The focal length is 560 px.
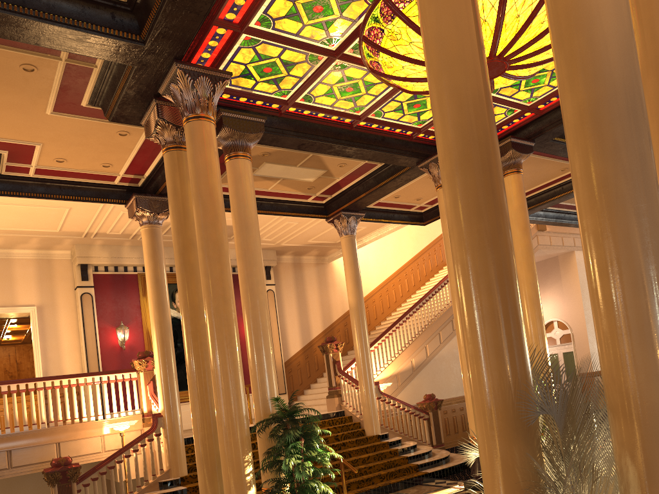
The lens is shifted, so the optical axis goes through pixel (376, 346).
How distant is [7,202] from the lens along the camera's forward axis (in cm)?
1034

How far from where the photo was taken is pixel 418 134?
31.0 ft

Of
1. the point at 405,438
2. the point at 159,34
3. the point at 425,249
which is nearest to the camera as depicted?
the point at 159,34

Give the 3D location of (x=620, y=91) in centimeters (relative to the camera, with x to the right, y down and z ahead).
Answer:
(104, -110, 240)

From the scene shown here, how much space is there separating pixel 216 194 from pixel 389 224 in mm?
9318

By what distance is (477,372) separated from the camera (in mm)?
3067

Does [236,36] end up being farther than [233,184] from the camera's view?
No

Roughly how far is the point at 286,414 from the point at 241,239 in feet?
8.16

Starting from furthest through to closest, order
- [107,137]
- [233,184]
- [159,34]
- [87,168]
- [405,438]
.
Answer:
[405,438]
[87,168]
[107,137]
[233,184]
[159,34]

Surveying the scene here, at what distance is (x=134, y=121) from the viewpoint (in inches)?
287

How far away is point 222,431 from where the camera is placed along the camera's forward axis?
6160 millimetres

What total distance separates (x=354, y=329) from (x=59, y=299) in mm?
7316

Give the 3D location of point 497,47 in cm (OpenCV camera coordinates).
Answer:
(134, -336, 627)

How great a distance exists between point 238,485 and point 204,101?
14.3 ft

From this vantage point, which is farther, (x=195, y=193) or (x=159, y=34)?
(x=195, y=193)

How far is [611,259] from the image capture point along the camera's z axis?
2412 millimetres

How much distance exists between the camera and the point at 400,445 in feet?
39.9

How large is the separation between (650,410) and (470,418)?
7.45 metres

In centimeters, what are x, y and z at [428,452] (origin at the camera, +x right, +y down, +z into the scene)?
(119, 224, 1184)

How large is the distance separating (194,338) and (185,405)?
8.47 m

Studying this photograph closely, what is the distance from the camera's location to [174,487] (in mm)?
9515

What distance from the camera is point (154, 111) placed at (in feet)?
22.5

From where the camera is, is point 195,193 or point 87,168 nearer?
point 195,193
